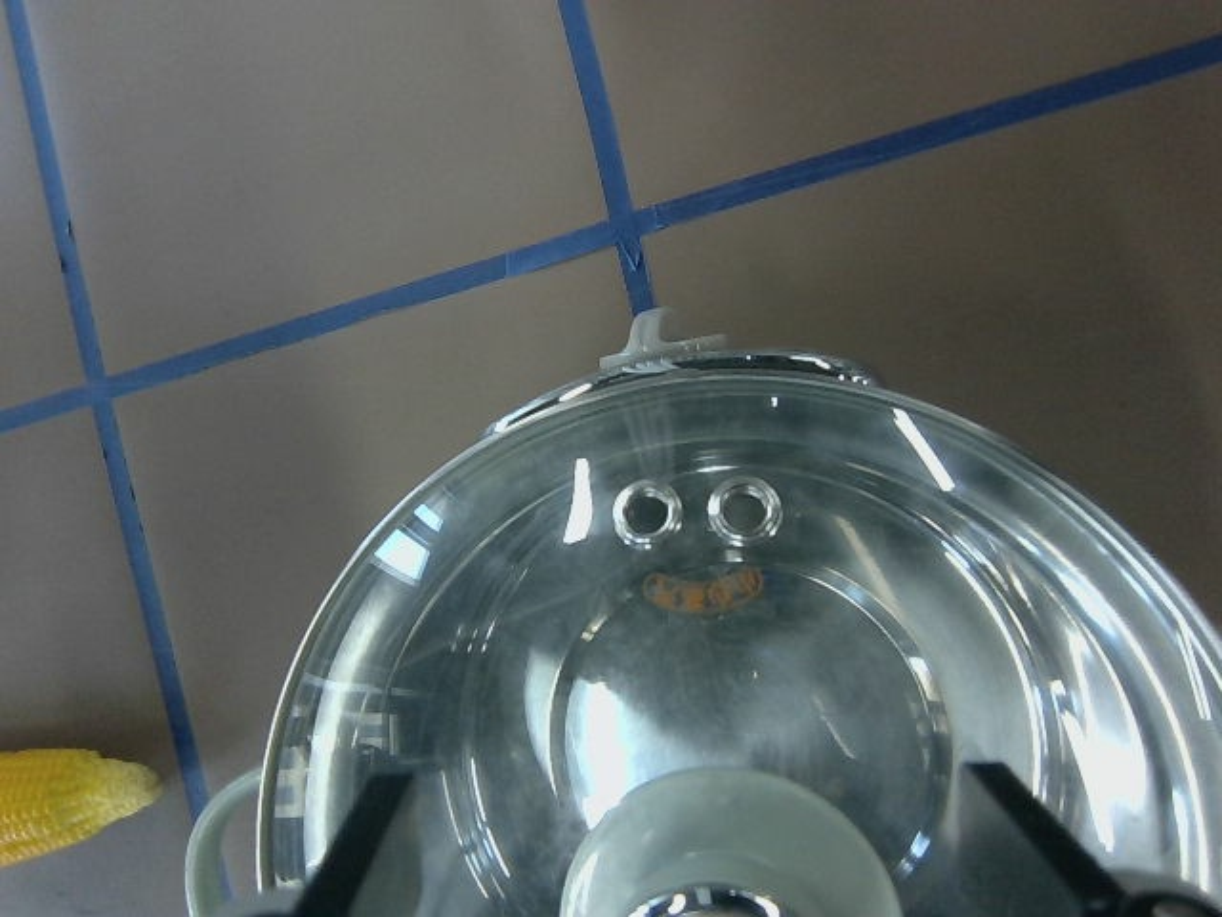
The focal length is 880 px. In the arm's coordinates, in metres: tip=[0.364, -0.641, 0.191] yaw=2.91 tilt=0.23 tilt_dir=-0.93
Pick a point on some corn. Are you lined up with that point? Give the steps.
Corn: pixel (62, 793)
Going straight down, the gripper lands at: (727, 655)
Error right in the image ~ -0.269 m
Error up in the image ~ -0.061 m
Image right, in the arm's axes = (cos(yaw), sin(yaw)) = (cos(2.91), sin(2.91)) = (-0.973, 0.230)
Image up, in the arm's axes = (-sin(yaw), cos(yaw)) = (-0.230, -0.973)
Move = error right * image right + error up * image up = -0.269 * (-0.973, 0.230) + (-0.061) * (-0.230, -0.973) = (0.276, -0.003) m
Goal = tip + move = (0.364, -0.641) + (0.276, -0.003) = (0.640, -0.644) m
Distance to move = sqrt(0.276**2 + (-0.003)**2) = 0.276 m
Lined up (within 0.02 m)? 0.276 >= 0.02, so no
